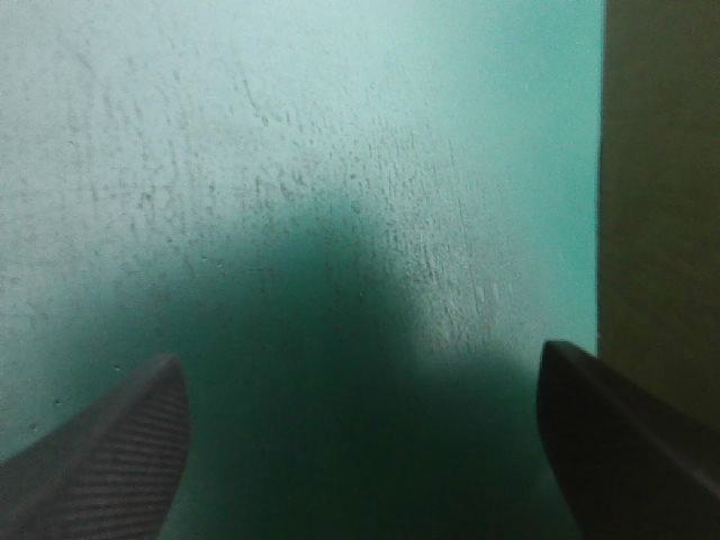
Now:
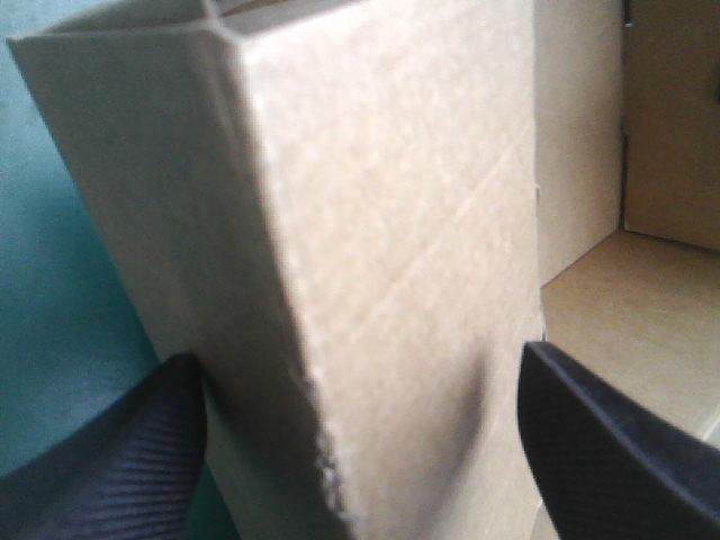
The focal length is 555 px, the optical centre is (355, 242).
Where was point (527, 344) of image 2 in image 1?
on the gripper
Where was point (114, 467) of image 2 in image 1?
on the gripper
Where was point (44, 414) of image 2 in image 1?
out of view
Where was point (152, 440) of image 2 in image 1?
on the gripper
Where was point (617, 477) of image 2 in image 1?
on the gripper
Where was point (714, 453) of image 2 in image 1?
on the gripper
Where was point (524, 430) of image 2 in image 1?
on the gripper
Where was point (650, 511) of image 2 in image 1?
on the gripper
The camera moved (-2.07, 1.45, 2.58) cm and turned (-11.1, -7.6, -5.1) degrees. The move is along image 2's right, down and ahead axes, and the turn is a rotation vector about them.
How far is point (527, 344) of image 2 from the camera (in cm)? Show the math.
In image 1: it moves with the camera, so can't triangulate
Depth by eye ≈ 11.5 cm
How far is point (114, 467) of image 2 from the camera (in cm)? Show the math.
In image 1: it moves with the camera, so can't triangulate
Depth by eye ≈ 7.9 cm
